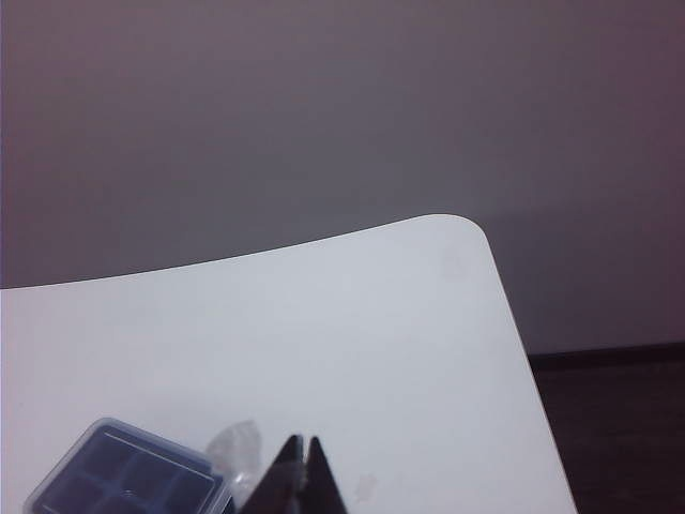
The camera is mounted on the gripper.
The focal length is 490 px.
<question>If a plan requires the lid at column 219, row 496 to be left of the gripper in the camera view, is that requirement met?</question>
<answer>yes</answer>
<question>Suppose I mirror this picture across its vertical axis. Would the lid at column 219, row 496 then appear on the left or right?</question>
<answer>right</answer>
